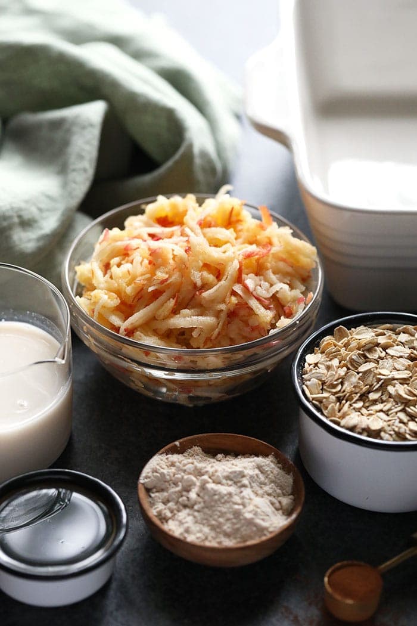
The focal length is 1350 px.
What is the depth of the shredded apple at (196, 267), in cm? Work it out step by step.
Endpoints: (77, 287), (317, 255)
True size ≈ 13.5 cm
Apparent size = √((317 − 77)² + (287 − 255)²) = 242 px
Distance = focal length × true size ÷ apparent size = 1350 × 13.5 ÷ 242 = 75.3 cm
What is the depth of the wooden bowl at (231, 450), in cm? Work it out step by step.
Endpoints: (138, 500), (304, 500)
True size ≈ 8.2 cm
Apparent size = 304 − 138 = 166 px
Distance = focal length × true size ÷ apparent size = 1350 × 8.2 ÷ 166 = 66.7 cm
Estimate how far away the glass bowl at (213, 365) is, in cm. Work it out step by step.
Endpoints: (67, 253), (300, 345)
True size ≈ 13.8 cm
Apparent size = √((300 − 67)² + (345 − 253)²) = 251 px
Distance = focal length × true size ÷ apparent size = 1350 × 13.8 ÷ 251 = 74.2 cm
